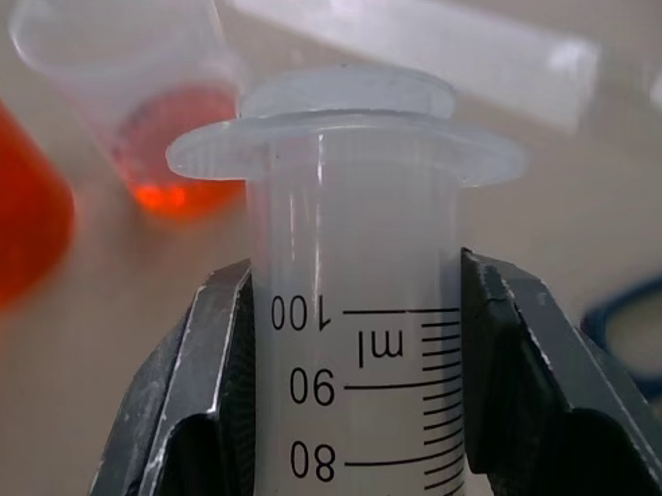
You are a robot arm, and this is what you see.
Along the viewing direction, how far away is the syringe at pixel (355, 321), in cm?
Looks like 7.7 cm.
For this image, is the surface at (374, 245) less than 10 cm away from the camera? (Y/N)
Y.
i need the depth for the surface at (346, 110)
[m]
Depth: 0.082 m.
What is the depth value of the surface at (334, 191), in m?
About 0.080 m.
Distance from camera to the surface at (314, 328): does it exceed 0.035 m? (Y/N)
Y.
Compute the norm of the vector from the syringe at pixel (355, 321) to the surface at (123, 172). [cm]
Around 15.4 cm.
